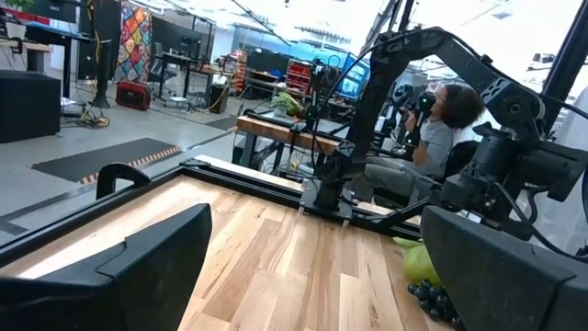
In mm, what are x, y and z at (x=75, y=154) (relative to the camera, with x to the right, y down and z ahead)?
(-1992, -117, 2665)

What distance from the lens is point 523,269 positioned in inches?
2.58

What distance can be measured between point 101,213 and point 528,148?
27.39 inches

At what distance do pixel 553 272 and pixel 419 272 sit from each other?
492 mm

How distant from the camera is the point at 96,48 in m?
3.761

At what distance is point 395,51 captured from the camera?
1.879 ft

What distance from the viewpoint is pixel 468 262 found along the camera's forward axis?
0.083m

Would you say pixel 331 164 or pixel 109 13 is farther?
pixel 109 13

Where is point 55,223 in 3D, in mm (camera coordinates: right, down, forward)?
(-346, 81, 423)

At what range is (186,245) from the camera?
0.085 meters

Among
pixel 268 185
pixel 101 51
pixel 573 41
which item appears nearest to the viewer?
pixel 573 41

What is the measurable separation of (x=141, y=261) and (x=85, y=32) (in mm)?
4708

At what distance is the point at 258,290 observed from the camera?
16.65 inches

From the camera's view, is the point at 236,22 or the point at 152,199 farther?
the point at 236,22

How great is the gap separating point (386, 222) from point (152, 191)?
20.69 inches

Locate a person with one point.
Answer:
(446, 124)

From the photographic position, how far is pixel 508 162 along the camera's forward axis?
470mm

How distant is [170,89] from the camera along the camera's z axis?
5702 mm
